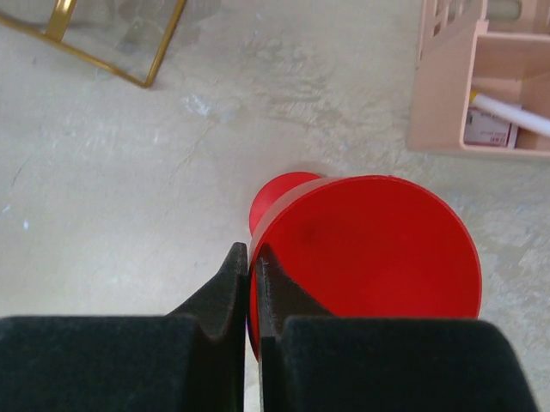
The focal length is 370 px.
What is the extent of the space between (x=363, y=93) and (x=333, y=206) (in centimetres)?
18.2

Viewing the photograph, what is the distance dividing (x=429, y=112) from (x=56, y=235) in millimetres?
314

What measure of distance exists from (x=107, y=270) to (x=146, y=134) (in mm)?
123

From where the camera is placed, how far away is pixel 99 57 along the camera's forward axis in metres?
0.294

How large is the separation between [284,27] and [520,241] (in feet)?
0.845

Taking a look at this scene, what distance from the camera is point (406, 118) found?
0.995ft

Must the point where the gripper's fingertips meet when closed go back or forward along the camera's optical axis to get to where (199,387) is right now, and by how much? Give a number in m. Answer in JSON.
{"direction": "back", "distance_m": 0.109}

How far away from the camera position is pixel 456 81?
0.224 meters

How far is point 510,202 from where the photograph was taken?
310mm

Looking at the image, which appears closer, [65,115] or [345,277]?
[345,277]

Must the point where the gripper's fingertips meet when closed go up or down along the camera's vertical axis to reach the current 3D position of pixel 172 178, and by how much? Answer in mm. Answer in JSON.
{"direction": "up", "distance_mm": 40}

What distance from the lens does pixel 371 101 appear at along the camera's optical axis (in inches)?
11.81

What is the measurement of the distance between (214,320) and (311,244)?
0.271 feet

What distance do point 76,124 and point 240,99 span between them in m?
0.138

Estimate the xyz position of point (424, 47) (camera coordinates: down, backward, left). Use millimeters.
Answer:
(-118, -285, -111)

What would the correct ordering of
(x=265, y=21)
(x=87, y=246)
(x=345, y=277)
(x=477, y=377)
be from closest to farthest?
(x=477, y=377)
(x=345, y=277)
(x=265, y=21)
(x=87, y=246)

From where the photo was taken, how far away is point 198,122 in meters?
0.301

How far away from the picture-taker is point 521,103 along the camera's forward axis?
292mm

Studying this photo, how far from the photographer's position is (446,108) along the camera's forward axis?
236 millimetres

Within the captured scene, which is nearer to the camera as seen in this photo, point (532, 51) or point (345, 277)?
point (345, 277)

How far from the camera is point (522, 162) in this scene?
306 millimetres

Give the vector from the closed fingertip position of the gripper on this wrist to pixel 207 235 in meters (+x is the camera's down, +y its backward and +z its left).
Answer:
(0.007, -0.163, 0.048)

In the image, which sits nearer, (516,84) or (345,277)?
(345,277)

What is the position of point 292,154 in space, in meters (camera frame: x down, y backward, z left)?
(-0.042, -0.304, -0.014)

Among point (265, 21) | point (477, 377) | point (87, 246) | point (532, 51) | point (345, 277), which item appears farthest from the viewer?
point (87, 246)

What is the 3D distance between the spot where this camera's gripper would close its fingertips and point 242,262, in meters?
0.030

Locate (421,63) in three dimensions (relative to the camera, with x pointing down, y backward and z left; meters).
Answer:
(-0.108, -0.288, -0.110)
